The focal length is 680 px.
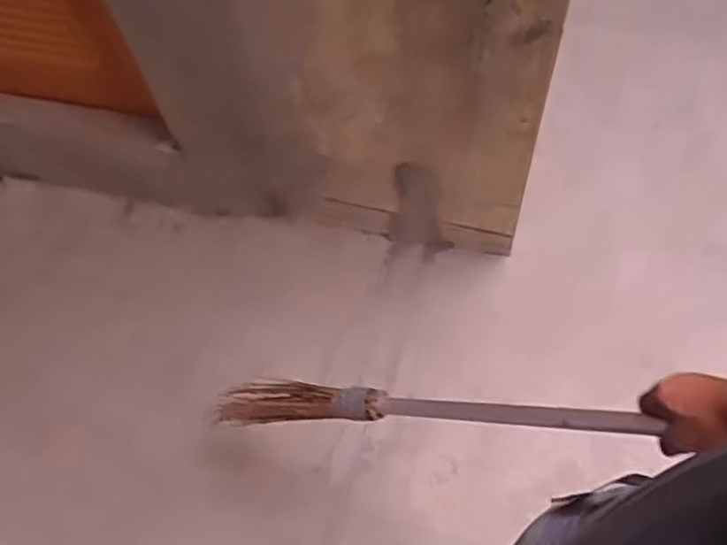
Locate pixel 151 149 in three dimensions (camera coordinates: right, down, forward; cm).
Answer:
(-49.2, -28.4, 158.6)

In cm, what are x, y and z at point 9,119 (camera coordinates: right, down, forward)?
(-81.7, -35.2, 157.6)

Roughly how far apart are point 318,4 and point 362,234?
2.144ft

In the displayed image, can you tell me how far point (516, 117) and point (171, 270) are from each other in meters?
0.973

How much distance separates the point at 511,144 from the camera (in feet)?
4.149

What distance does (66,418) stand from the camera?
1.459 metres

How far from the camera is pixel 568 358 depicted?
5.545ft

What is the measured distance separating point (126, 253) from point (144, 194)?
0.160 meters

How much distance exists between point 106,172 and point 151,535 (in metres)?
0.841

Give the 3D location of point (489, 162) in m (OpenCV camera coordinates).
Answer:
(0.246, -0.215, 1.335)

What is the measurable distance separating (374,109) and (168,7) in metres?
0.405

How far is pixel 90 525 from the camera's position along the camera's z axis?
4.646 ft

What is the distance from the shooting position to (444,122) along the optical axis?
1.267 m

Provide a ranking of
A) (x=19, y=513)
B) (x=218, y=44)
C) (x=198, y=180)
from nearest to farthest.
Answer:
(x=218, y=44), (x=19, y=513), (x=198, y=180)

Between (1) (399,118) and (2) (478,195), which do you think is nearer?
(1) (399,118)

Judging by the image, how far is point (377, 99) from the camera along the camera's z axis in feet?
4.148

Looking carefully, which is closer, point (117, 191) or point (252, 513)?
point (252, 513)

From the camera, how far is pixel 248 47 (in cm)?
123.8

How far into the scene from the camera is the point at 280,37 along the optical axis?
1.193m

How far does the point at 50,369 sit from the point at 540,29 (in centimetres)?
117.3

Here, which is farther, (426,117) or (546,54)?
(426,117)

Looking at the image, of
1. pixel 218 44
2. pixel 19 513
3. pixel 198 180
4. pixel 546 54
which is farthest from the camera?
pixel 198 180

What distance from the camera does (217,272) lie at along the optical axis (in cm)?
175.3
